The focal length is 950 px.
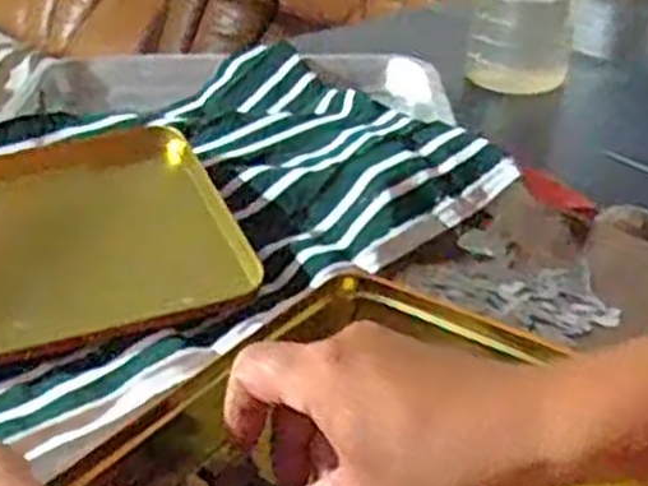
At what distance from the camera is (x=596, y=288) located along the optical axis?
1.963 feet

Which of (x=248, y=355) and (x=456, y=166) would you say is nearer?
(x=248, y=355)

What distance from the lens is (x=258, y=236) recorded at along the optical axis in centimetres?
62.3

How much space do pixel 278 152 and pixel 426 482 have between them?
403 mm

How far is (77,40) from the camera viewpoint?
2252mm

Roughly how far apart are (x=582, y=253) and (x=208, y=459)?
0.31 m

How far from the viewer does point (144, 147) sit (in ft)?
2.24

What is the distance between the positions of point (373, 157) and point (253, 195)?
93 millimetres

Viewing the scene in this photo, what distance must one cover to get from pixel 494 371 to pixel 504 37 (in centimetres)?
58.4

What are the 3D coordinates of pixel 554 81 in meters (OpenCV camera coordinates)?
(0.220, -0.155, 0.921)

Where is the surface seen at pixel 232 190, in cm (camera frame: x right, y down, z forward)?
(-6.2, -3.6, 64.8)

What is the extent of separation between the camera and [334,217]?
0.64m

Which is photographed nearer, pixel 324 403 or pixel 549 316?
pixel 324 403

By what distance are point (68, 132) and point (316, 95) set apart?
0.758ft

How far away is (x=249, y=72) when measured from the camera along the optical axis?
87.4 cm

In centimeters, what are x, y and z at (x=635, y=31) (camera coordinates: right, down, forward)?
(39.8, -27.1, 123.5)

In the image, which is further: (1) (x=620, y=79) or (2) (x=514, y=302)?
(1) (x=620, y=79)

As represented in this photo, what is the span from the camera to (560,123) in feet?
3.07

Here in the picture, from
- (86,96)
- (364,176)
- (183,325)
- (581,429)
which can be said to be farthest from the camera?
(86,96)

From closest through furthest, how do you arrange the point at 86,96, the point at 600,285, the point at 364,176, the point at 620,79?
1. the point at 600,285
2. the point at 364,176
3. the point at 86,96
4. the point at 620,79

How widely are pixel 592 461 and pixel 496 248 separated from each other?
0.971ft

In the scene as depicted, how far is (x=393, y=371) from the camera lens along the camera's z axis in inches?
14.49

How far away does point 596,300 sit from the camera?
0.59m
